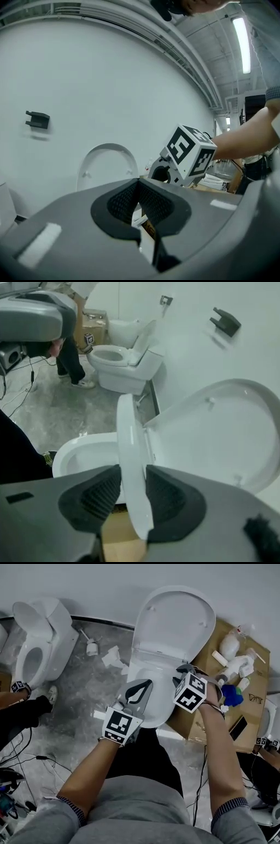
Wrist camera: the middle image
> Would you say the bowl at (82, 452) sits under 90 cm away from the camera? (yes/no)
Yes
> At what distance from the camera does the raised lid at (226, 438) appear?
~26.0 cm
> Taking 60 cm as the threshold, is the spot at (169, 453) beyond it from the camera? (yes/no)
No
> What is the depth value of the spot at (98, 369)?
~89.1 cm
> Using depth, how far is the spot at (206, 398) from the raised lid at (226, 438)?
~14.1 cm
> Does the camera see the spot at (91, 375) at a greater distance than the spot at (190, 454)? (yes/no)
Yes
> What's the z-distance of the spot at (51, 388) from the camera?
~94.2 cm
> Can you tell how far the spot at (206, 398) is from the camera?
~31.6 cm
